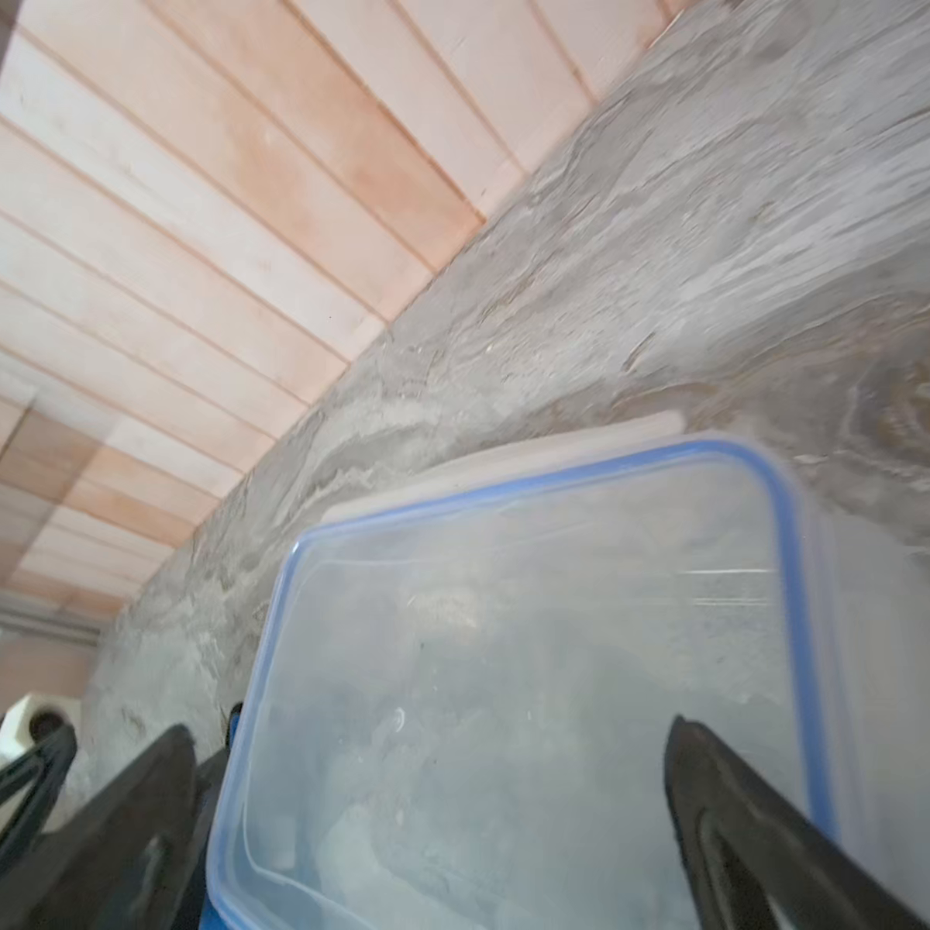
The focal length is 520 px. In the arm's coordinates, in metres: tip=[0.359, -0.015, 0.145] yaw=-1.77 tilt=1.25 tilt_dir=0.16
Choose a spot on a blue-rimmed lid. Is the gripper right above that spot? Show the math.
Blue-rimmed lid: pixel (497, 634)
Going straight down, the gripper lands at: (745, 808)
Offset right in the picture: about -0.102 m
Offset up in the picture: about 0.078 m
Picture right, in the arm's axes = (cos(yaw), sin(yaw)) = (cos(-1.77), sin(-1.77)) = (-0.198, -0.980)
Picture up, in the arm's axes = (-sin(yaw), cos(yaw)) = (0.980, -0.198)
Move = offset right * picture right + offset up * picture up = -0.102 * (-0.198, -0.980) + 0.078 * (0.980, -0.198) = (0.097, 0.085) m
Goal = tip + move = (0.359, -0.015) + (0.097, 0.085) = (0.456, 0.070) m
Distance to move = sqrt(0.097^2 + 0.085^2) = 0.129 m
Lined up (within 0.02 m)? 0.129 >= 0.02, so no
